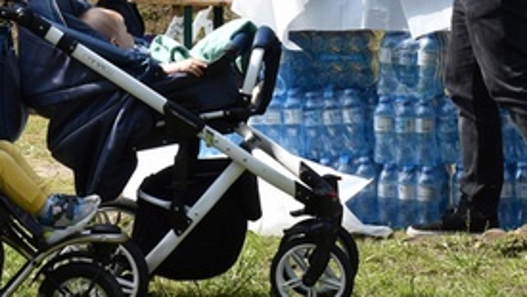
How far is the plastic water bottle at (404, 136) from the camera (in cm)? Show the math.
Edges: (403, 98), (407, 165)
Real size ~ 25.7 cm
Size in the image = sqrt((407 - 403)**2 + (165 - 98)**2) = 67 px
Focal length ~ 3450 px
Distance = focal length * real size / size in the image = 3450 * 25.7 / 67 = 1323.4 cm
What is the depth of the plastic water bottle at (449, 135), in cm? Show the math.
Edges: (446, 97), (451, 165)
Real size ~ 25.7 cm
Size in the image = sqrt((451 - 446)**2 + (165 - 97)**2) = 68 px
Distance = focal length * real size / size in the image = 3450 * 25.7 / 68 = 1303.9 cm
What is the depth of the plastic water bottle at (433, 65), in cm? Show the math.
Edges: (432, 33), (429, 98)
Real size ~ 24.7 cm
Size in the image = sqrt((432 - 429)**2 + (98 - 33)**2) = 65 px
Distance = focal length * real size / size in the image = 3450 * 24.7 / 65 = 1311.0 cm
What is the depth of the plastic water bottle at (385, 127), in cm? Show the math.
Edges: (382, 96), (385, 165)
Real size ~ 26.4 cm
Size in the image = sqrt((385 - 382)**2 + (165 - 96)**2) = 69 px
Distance = focal length * real size / size in the image = 3450 * 26.4 / 69 = 1320.0 cm
